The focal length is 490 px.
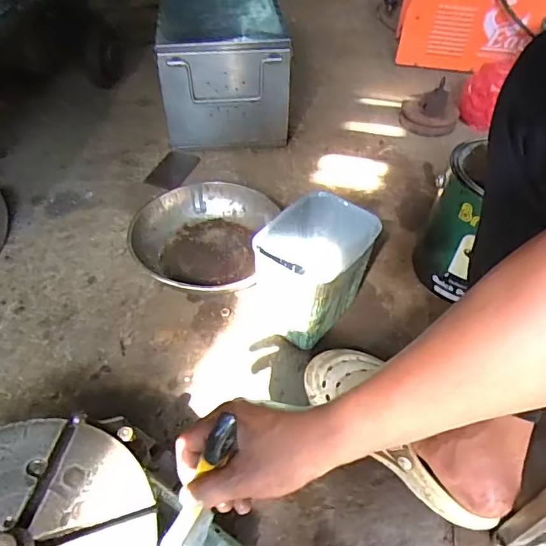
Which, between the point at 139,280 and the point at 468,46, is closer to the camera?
the point at 139,280

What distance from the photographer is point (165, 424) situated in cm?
64.0

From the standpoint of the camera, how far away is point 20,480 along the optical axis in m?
0.47

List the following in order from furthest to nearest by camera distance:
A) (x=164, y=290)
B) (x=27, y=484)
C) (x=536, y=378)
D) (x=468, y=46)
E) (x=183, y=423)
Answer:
(x=468, y=46) → (x=164, y=290) → (x=183, y=423) → (x=27, y=484) → (x=536, y=378)

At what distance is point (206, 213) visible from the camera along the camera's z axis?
3.050 feet

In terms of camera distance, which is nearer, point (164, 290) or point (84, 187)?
point (164, 290)

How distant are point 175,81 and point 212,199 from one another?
0.919 feet

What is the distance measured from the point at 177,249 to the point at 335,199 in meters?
0.31

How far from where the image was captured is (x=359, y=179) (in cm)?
104.2

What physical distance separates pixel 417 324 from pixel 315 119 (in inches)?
25.14

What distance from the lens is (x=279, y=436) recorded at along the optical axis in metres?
0.34

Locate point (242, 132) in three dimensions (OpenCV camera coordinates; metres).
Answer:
(-0.069, -0.316, 1.103)

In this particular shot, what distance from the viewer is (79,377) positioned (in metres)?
0.69

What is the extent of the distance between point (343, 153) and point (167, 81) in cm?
41.6

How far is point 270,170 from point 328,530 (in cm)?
73.1

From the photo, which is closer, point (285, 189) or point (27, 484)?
point (27, 484)

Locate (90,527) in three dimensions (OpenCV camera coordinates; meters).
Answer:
(-0.168, 0.234, 0.452)

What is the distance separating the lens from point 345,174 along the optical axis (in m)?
1.05

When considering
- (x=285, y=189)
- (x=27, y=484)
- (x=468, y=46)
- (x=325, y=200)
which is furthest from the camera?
(x=468, y=46)

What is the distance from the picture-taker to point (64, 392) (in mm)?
675

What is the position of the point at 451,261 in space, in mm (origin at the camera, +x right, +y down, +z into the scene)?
(267, -17, 735)

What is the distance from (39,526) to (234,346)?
344 millimetres

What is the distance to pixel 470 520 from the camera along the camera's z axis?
1.719 feet
